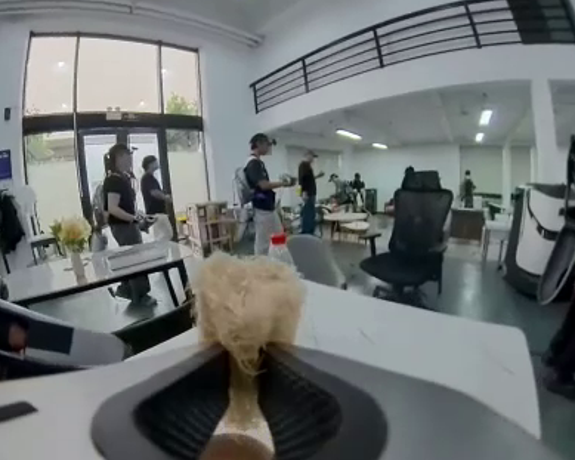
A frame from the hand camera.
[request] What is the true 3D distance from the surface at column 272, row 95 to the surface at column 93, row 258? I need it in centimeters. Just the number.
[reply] 466.1
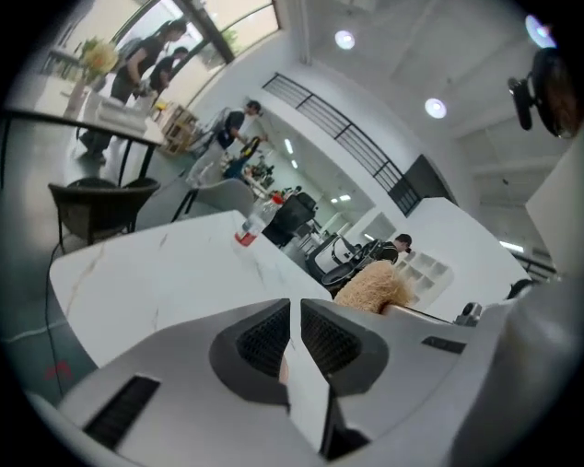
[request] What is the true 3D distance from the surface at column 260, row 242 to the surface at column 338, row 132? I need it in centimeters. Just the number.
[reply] 408.1
